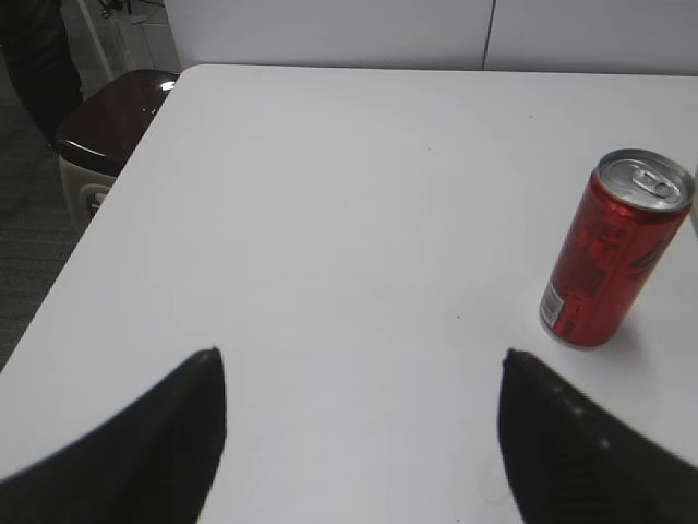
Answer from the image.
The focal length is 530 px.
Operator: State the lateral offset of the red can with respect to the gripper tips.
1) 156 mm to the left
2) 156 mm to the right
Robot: 2)
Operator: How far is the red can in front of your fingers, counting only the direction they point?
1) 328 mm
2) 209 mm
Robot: 2)
